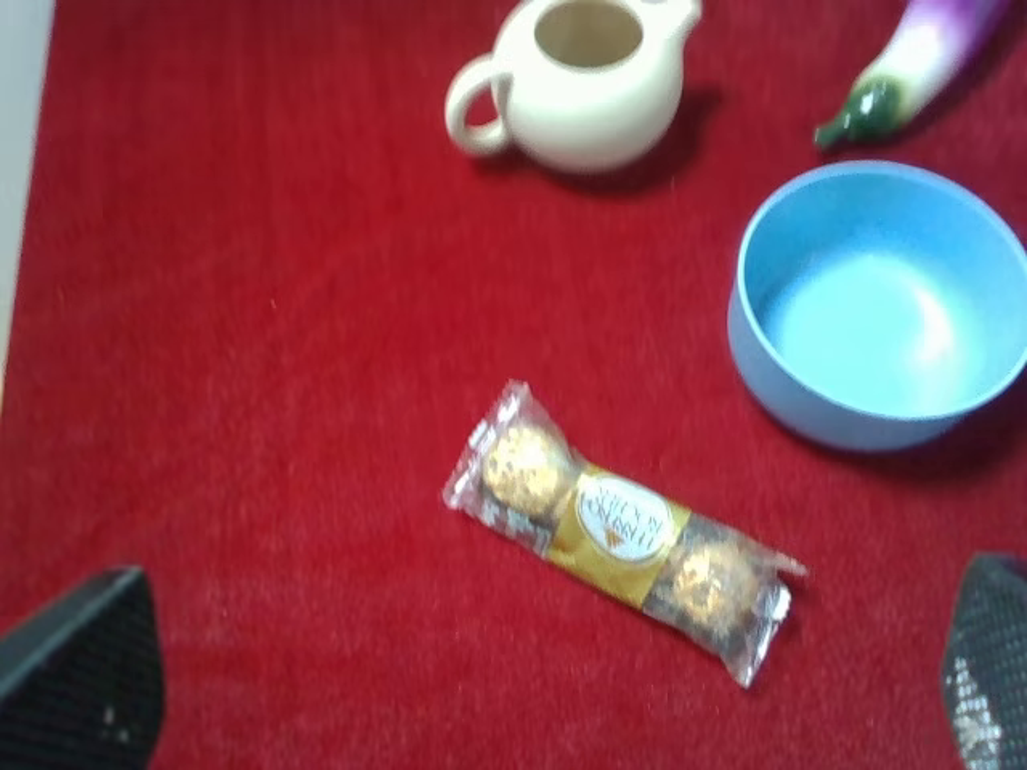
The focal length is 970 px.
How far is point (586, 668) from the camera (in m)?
0.368
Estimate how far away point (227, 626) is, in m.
0.378
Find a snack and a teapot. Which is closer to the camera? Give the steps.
Snack: pixel (671, 562), depth ≈ 35.1 cm
Teapot: pixel (583, 76), depth ≈ 41.9 cm
Depths: 35.1 < 41.9
Closer: snack
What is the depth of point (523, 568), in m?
0.384
